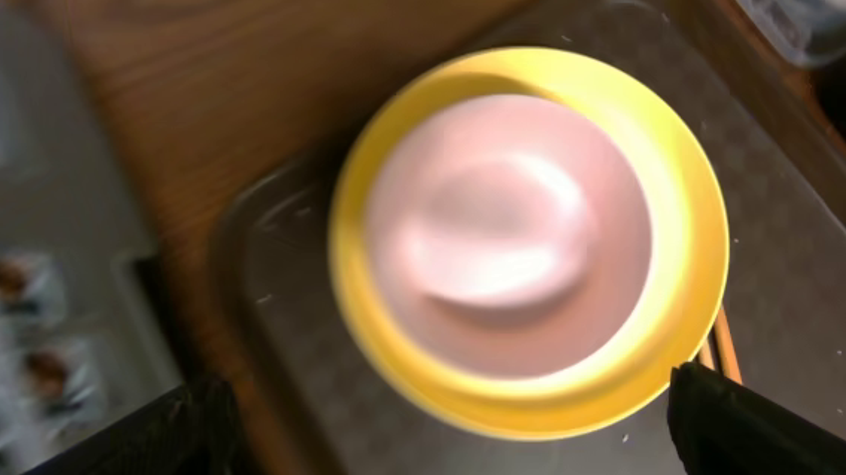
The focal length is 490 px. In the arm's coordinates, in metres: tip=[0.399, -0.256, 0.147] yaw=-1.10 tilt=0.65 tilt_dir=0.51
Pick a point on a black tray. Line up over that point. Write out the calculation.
Black tray: pixel (825, 325)
Spot straight below the gripper: (452, 353)
Offset right in the image ≈ 0.183 m
Offset up in the image ≈ 0.011 m
Image right, in the arm's axes = (cos(yaw), sin(yaw)) = (cos(-1.10), sin(-1.10)) = (0.454, -0.891)
Image up, in the arm's axes = (-sin(yaw), cos(yaw)) = (0.891, 0.454)
Move = offset right · image right + offset up · image up = 0.183 · (0.454, -0.891) + 0.011 · (0.891, 0.454) = (0.093, -0.158) m
Goal = tip + move = (0.399, -0.256) + (0.093, -0.158) = (0.492, -0.414) m
Distance to move = √(0.093² + (-0.158)²) = 0.183 m
Lined up already (within 0.02 m)? 0.183 ≥ 0.02, so no
